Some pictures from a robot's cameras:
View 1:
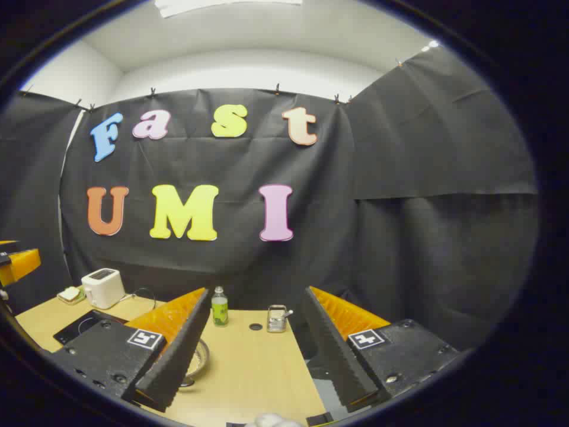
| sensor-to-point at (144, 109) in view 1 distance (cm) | 77 |
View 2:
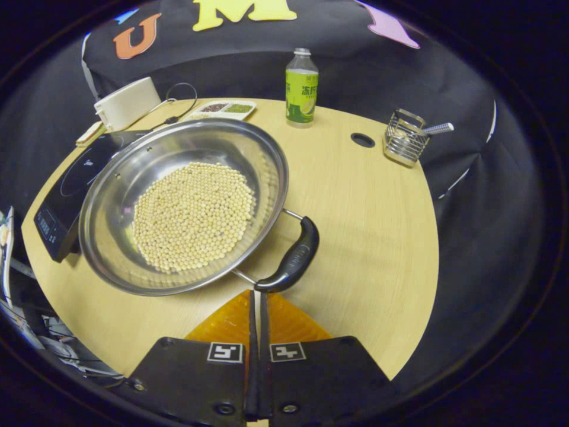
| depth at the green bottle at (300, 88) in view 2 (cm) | 28 |
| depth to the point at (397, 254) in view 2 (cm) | 22 |
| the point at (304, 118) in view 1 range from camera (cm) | 99 |
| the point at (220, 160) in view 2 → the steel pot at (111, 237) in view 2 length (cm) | 20 |
